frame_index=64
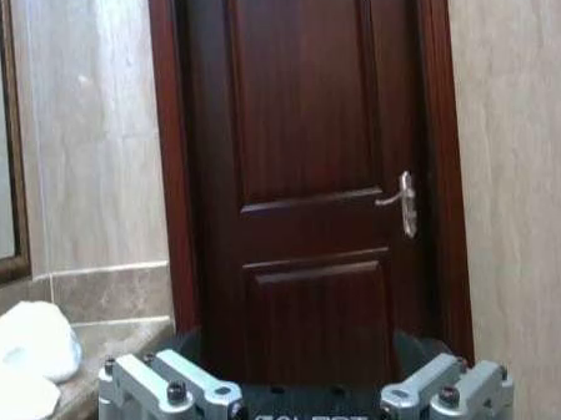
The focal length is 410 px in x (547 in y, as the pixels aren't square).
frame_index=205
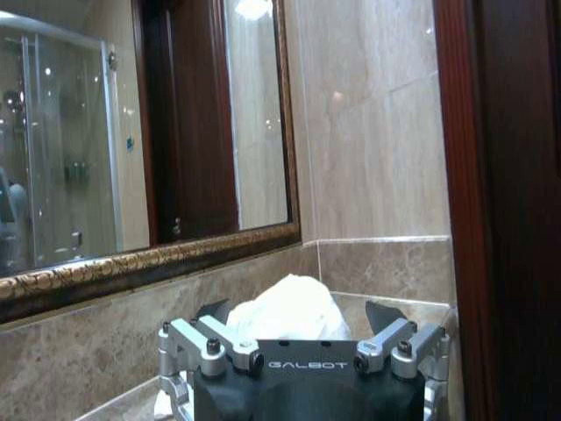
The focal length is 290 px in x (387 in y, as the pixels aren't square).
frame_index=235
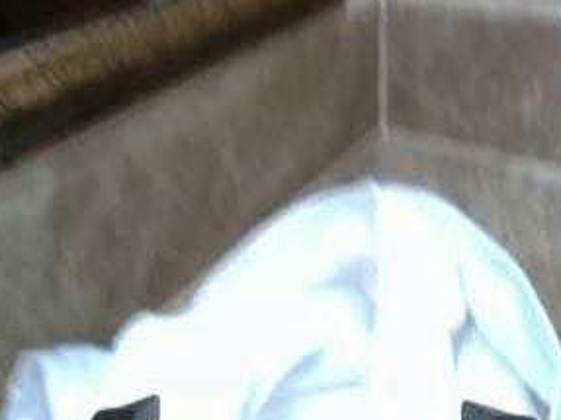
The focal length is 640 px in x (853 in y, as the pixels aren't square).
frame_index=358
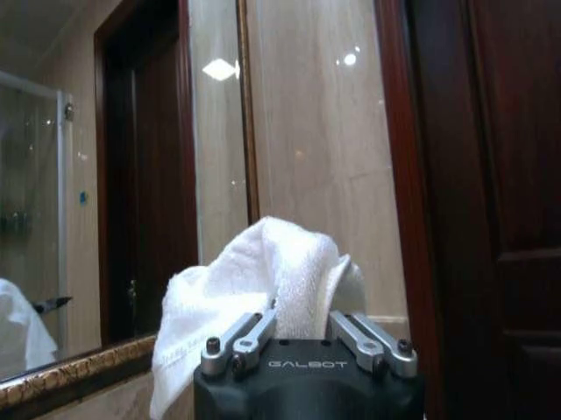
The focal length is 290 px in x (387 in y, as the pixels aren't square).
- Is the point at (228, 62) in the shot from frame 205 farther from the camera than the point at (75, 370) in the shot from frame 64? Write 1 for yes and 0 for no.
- 1
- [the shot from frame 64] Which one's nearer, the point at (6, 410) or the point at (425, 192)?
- the point at (6, 410)
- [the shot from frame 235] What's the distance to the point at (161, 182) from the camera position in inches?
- 16.9 inches
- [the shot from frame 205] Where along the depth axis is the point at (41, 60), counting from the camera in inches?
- 63.9 inches
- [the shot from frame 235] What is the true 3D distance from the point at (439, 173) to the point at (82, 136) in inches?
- 15.0 inches
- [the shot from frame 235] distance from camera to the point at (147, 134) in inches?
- 16.2 inches
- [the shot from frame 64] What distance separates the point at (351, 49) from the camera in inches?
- 47.5 inches
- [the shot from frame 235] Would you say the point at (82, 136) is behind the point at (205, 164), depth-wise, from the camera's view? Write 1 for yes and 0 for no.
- 0
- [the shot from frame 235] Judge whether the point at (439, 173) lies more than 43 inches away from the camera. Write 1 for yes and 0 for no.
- 0
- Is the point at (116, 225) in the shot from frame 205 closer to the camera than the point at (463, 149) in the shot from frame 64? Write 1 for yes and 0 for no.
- 0
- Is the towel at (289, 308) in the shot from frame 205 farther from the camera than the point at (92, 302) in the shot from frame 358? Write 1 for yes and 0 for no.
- 0
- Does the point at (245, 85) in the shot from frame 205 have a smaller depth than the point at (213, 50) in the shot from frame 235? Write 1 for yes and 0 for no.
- 0
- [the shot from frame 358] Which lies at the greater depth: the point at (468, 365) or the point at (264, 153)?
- the point at (264, 153)
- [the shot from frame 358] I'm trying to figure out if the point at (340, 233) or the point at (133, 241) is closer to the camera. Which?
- the point at (340, 233)
